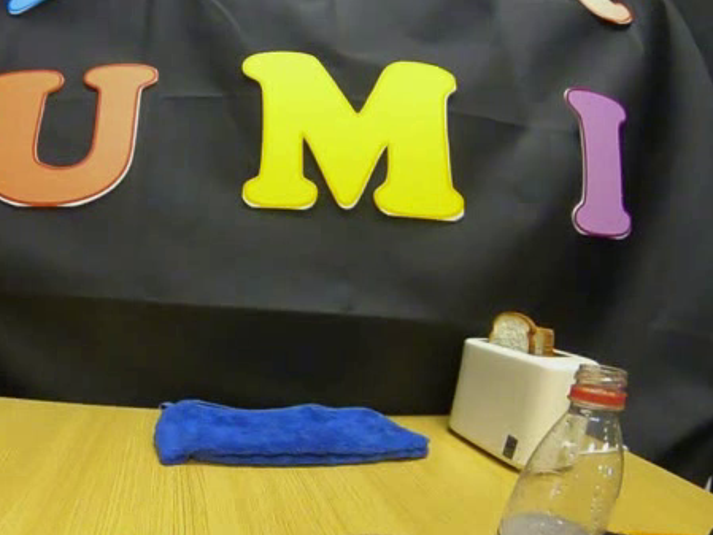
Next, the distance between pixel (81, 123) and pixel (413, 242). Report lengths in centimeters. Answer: I'd say 57.5 cm.
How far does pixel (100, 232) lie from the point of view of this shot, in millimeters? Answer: Looks like 682 mm.
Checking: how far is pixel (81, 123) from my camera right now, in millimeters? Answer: About 713 mm from the camera.
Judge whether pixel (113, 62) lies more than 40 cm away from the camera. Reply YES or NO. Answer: YES
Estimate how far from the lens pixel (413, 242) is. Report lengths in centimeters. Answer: Somewhere near 78.6 cm.
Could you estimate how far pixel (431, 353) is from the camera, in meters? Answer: Pixel (431, 353) sits about 0.788 m away.
